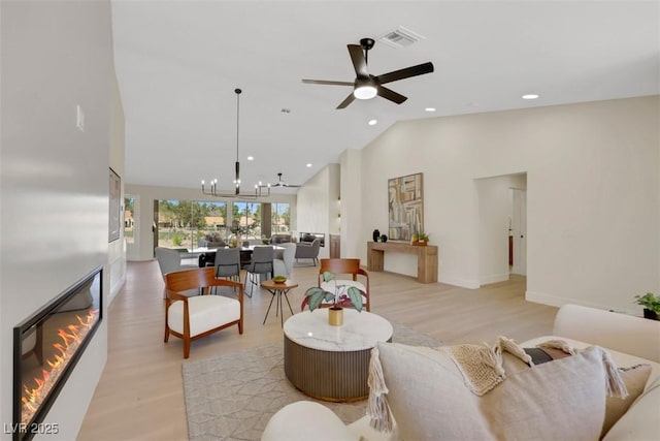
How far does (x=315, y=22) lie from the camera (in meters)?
3.06

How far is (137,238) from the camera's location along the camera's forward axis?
31.6ft

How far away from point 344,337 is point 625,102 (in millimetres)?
4891

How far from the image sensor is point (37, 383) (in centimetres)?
134

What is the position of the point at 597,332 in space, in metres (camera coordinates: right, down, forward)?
(1.91, 0.79, 2.14)

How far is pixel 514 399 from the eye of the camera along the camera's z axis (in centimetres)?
80

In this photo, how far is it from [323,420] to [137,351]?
2.78 m

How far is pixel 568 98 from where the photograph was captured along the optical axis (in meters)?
4.28

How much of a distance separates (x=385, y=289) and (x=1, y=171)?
5.49 meters

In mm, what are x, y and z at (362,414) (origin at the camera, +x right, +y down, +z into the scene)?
(228, 1360, 2109)

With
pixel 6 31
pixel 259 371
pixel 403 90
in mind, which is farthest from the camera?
pixel 403 90

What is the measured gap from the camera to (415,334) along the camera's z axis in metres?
3.53

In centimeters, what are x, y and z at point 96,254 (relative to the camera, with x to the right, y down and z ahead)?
(-194, 28, 249)

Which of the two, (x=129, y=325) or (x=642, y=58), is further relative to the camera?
(x=129, y=325)

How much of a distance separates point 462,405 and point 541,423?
20 centimetres

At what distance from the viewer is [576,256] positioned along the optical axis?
4508 mm

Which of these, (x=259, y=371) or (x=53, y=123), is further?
(x=259, y=371)

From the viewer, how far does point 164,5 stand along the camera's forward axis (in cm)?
294

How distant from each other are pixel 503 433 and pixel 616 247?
484cm

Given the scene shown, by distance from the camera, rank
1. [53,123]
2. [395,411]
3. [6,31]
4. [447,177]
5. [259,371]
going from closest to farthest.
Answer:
[395,411]
[6,31]
[53,123]
[259,371]
[447,177]

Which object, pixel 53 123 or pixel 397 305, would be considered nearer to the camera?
pixel 53 123

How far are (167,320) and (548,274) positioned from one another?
5494 millimetres

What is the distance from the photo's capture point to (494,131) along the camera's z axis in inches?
217
